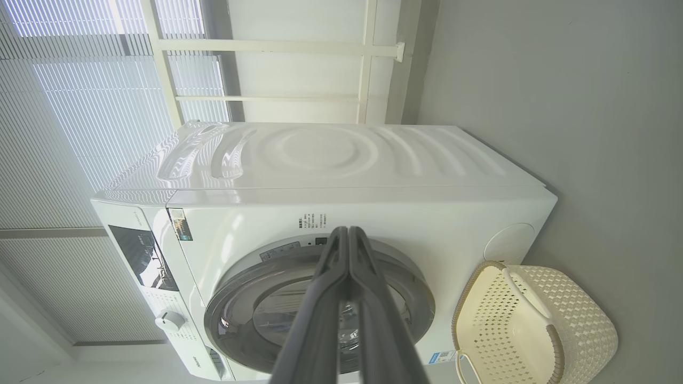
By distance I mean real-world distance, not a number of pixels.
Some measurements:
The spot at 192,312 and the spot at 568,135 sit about eighty-five centimetres from each other.
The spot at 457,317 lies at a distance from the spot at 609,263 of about thirty-three centimetres.
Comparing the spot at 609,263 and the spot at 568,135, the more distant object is the spot at 568,135.
